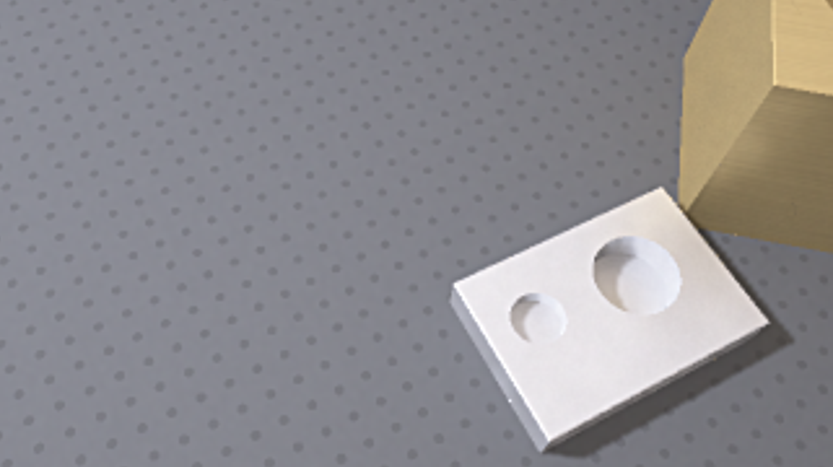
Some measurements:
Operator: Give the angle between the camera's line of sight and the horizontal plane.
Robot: 60 deg.
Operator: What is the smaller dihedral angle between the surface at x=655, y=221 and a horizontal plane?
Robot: 0 deg.
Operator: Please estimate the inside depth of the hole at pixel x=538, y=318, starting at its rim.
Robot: 0.6 centimeters.
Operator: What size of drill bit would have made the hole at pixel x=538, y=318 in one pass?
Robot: 1.8 centimeters.
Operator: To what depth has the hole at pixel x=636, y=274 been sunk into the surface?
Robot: 1.2 centimeters.
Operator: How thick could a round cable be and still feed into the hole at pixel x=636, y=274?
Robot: 2.9 centimeters.
